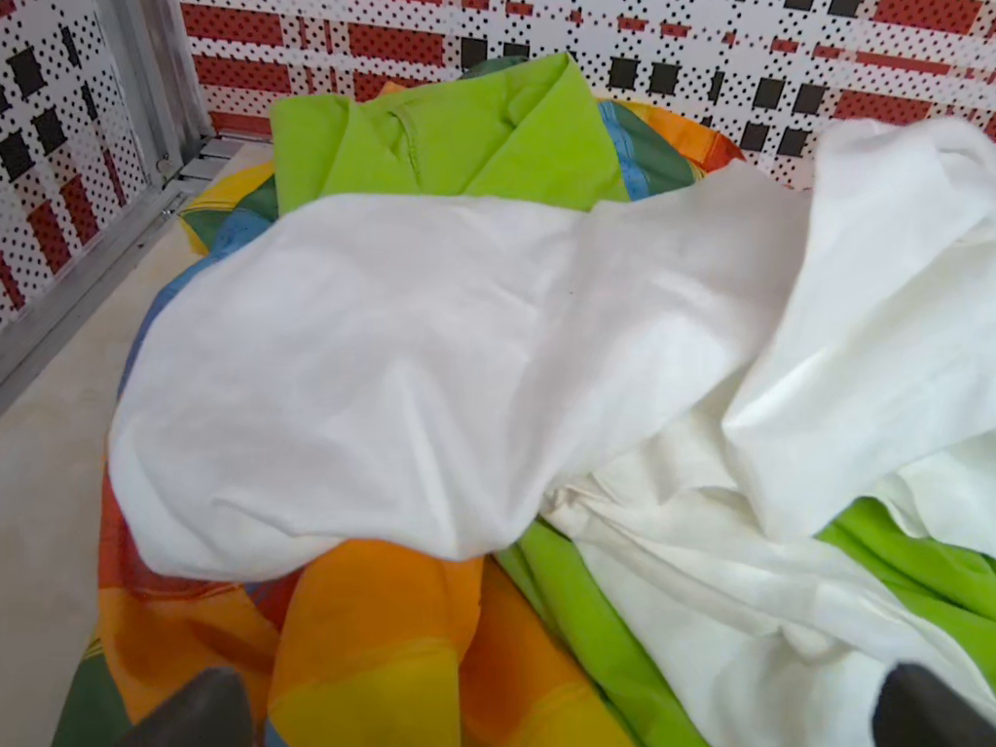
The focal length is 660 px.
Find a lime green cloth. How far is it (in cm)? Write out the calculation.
Position in the image: (504, 135)
Endpoints: (276, 179), (604, 127)
Size in pixels = √((604 − 276)² + (179 − 127)²) = 332 px
Actual size ≈ 17.4 cm
Depth = focal length × actual size ÷ size in pixels = 660 × 17.4 ÷ 332 = 34.6 cm
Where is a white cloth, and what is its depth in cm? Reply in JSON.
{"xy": [713, 358], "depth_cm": 21.3}
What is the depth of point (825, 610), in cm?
19.6
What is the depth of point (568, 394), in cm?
19.7
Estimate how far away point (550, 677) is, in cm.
19.7
